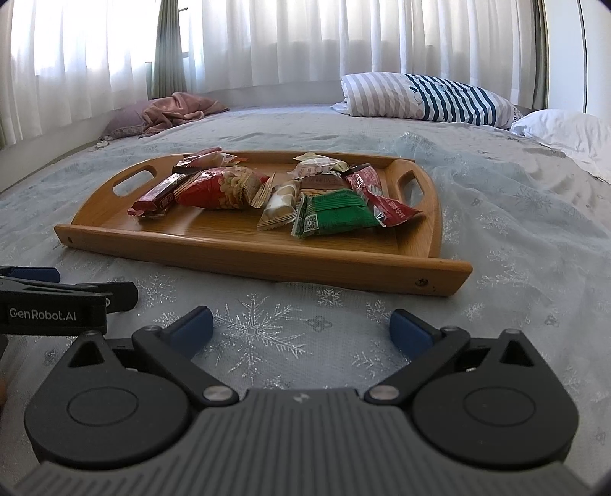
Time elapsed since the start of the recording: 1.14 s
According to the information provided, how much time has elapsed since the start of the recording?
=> 1.14 s
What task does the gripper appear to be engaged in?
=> Handling packaged snacks on a tray
Please report the distance between the lens and the striped pillow seen at column 432, row 98. (in cm)
=> Approx. 102.2 centimeters.
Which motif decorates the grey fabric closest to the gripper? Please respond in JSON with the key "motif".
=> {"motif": "snowflake"}
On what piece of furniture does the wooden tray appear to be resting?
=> A bed
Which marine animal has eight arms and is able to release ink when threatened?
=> The octopus
